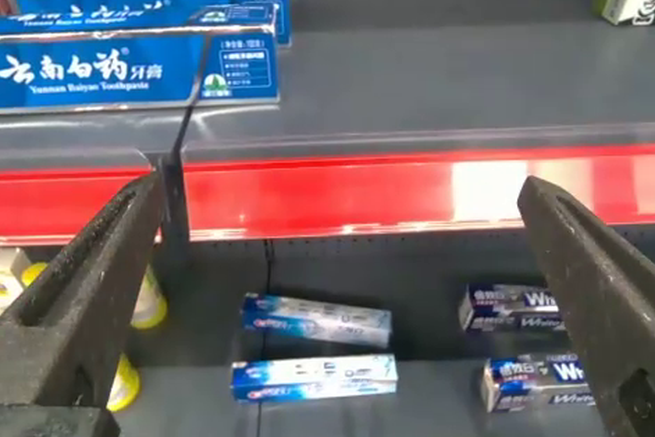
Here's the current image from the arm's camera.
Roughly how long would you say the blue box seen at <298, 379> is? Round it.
20 centimeters.
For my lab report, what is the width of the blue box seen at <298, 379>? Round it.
5 centimeters.
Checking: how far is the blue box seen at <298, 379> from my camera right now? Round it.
55 centimeters.
